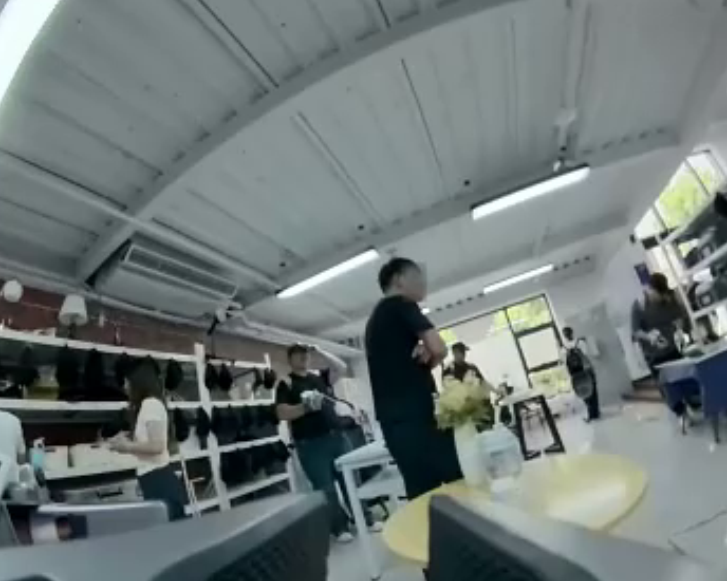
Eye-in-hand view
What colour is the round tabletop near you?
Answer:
Yellow
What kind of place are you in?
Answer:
An indoor workshop or studio space
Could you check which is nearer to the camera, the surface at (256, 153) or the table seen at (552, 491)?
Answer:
The table seen at (552, 491).
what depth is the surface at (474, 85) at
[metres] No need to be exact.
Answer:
2.1 m.
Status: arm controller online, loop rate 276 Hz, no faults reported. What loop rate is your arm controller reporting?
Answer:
My arm controller is reporting a loop rate of 276 Hz.
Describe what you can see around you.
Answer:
Several people are standing or working in a bright room with a pale ceiling and long strip lights. Shelves holding many dark items line the left side, and a round table with flowers stands in front of a person with folded arms. Large windows at the back and right show greenery outside.
